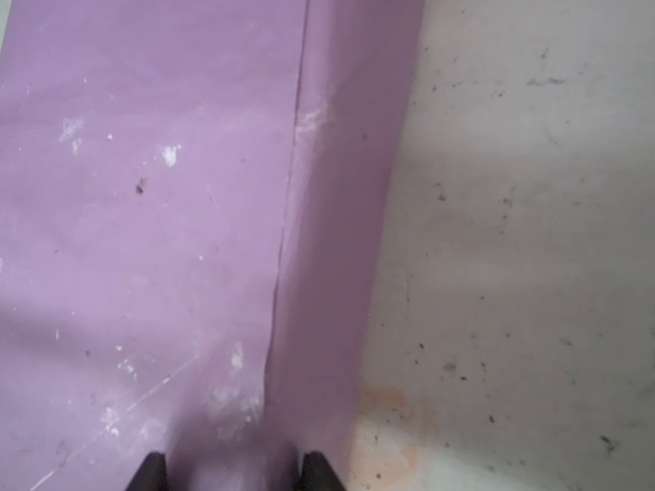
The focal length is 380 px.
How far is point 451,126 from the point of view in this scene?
0.161 meters

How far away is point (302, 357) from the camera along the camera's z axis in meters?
0.089

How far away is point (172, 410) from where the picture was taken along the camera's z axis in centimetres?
8.4

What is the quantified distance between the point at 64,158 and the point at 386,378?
0.447 feet

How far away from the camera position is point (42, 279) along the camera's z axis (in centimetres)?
10.5

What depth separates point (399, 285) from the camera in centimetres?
15.6

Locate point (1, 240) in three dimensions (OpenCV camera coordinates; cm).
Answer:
(-11.6, -0.2, 11.3)

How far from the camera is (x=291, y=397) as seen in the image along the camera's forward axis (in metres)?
0.086

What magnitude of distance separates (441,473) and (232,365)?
0.320 ft

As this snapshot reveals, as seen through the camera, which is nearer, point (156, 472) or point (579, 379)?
point (156, 472)

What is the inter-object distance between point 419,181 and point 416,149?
1.2 cm

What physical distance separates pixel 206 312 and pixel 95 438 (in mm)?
48

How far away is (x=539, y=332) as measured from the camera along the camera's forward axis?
5.67 inches

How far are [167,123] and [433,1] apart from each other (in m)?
0.126

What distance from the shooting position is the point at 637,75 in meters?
0.151

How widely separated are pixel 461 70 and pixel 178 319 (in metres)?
0.139

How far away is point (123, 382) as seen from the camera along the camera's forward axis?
90 mm

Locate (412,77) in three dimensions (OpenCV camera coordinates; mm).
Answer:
(31, -61, 164)

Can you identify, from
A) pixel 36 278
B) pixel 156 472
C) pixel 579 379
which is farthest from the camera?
pixel 579 379

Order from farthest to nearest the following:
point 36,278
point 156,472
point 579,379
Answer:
point 579,379
point 36,278
point 156,472

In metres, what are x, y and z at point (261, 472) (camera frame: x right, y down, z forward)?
(-0.014, 0.044, 0.077)

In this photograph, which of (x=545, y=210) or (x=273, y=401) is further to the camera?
(x=545, y=210)

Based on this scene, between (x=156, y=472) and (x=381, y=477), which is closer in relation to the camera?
(x=156, y=472)
